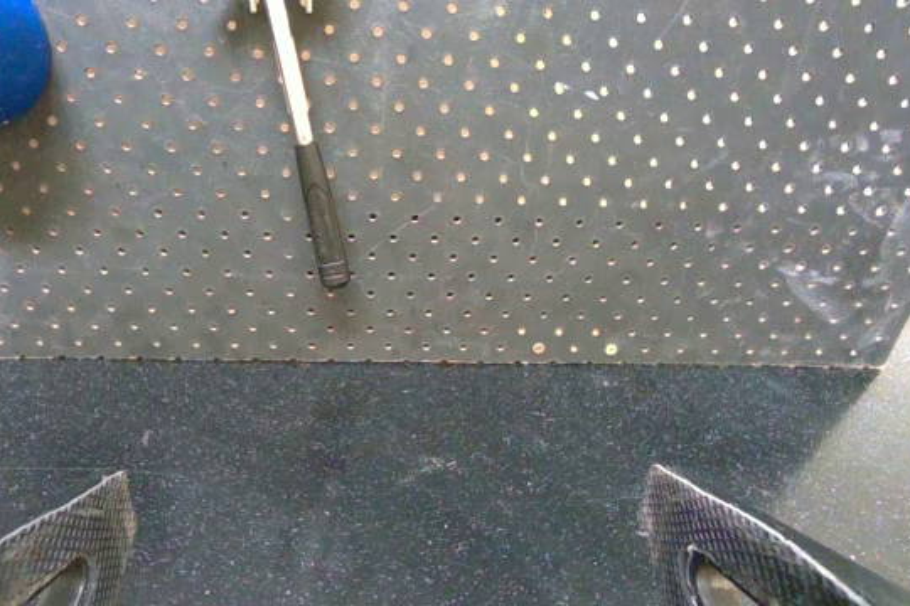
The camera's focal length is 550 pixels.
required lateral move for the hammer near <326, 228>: left
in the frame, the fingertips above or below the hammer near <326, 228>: below
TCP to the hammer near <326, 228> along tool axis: 0.235 m
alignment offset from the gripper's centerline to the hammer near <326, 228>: left 0.041 m, down 0.039 m
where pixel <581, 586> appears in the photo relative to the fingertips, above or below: below
